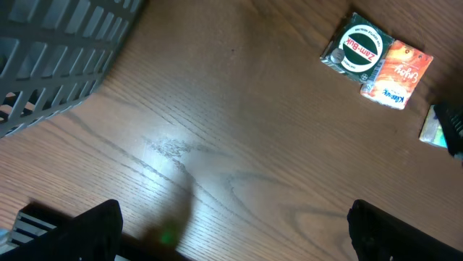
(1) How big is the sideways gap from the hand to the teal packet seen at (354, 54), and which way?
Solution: 0.150 m right.
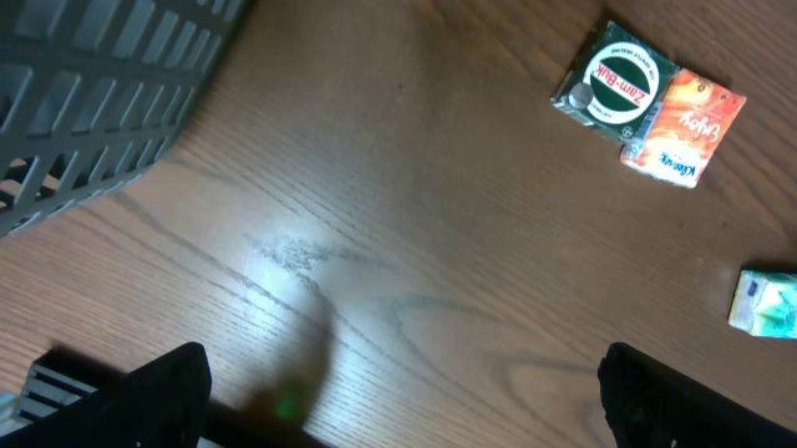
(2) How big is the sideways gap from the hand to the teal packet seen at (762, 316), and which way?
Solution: 0.300 m right.
